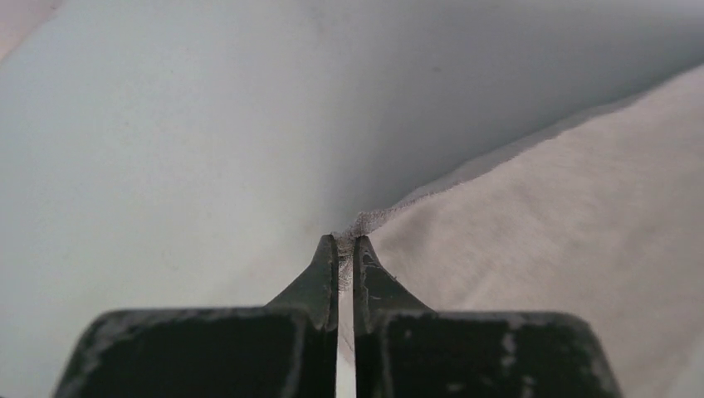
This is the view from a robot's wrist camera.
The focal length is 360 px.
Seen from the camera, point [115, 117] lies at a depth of 18.5 cm.
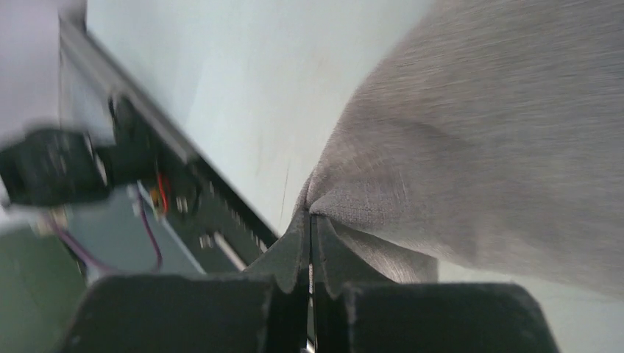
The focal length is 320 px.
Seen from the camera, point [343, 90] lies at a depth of 24.3 cm.
